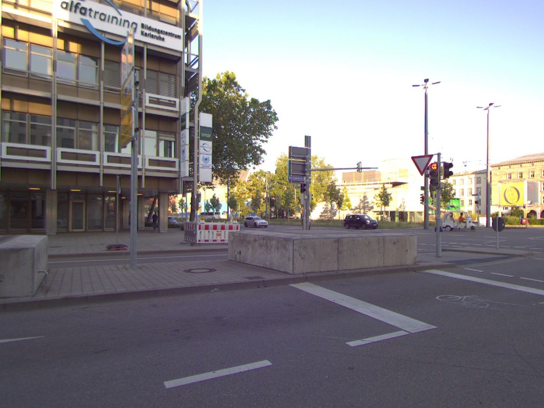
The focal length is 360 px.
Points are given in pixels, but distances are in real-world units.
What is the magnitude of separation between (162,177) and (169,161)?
125 cm

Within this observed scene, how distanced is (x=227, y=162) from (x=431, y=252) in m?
37.7

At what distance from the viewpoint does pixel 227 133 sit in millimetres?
35770

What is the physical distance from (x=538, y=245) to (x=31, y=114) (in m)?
28.3

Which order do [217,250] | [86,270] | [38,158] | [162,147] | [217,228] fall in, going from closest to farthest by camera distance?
[86,270]
[217,250]
[217,228]
[38,158]
[162,147]

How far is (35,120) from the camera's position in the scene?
21688 millimetres

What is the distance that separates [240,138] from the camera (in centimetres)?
3353

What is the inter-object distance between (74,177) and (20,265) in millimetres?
19408

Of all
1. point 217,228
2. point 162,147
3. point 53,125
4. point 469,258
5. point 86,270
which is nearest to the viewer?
point 86,270

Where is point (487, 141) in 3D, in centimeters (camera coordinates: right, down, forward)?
(2647, -742, 4368)

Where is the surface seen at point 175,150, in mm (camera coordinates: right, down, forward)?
(-6980, -3683, 26079)

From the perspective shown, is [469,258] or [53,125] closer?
[469,258]

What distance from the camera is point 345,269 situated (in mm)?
7972

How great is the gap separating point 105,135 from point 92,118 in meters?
5.55

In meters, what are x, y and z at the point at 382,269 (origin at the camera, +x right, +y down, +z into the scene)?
(2.62, 1.49, 8.44)

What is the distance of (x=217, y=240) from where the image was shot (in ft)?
58.4

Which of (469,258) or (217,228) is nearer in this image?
(469,258)

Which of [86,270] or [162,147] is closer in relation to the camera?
[86,270]

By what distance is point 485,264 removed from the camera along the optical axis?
967 cm

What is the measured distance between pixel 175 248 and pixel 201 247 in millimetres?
1126

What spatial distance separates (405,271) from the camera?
8.49 m

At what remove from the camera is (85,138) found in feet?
93.0

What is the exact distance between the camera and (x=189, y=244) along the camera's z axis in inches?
641
